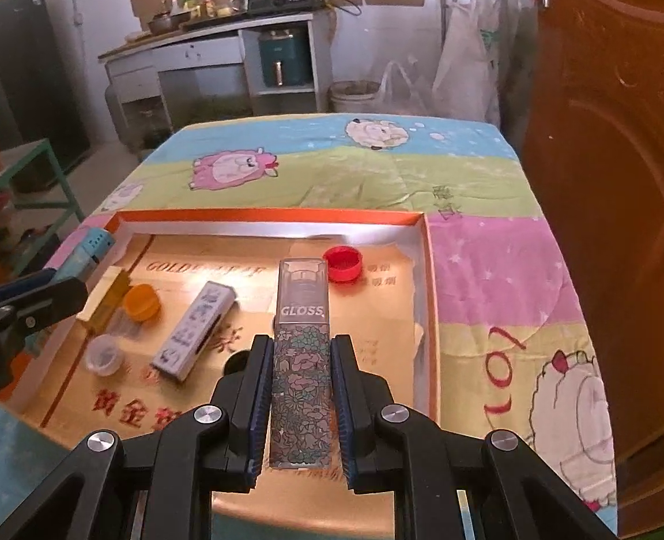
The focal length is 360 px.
How far from the camera would you say the spot at (438, 169) is? I need it in centimeters. Answer: 39.0
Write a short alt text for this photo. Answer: A black gripper works above a shallow orange-rimmed tray of small items on a table with a colorful sheep-print cloth.
Quick one: the tray @ (430, 297) nearer the lens than the spot @ (302, 397)? Answer: no
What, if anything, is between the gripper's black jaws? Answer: A slim, upright floral-patterned item marked GLOSS is between the jaws.
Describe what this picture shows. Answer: A black two-jaw gripper holds a narrow patterned item over an orange-edged tray containing bottle caps and small boxes, on a table with a cartoon sheep tablecloth, with a cabinet and a brown door behind.
Camera distance of the spot at (52, 2)? I need it in centimeters. Answer: 144.0
I want the one farther from the camera, the floral gloss tube @ (301, 366) or the spot @ (60, 179). Answer: spot @ (60, 179)
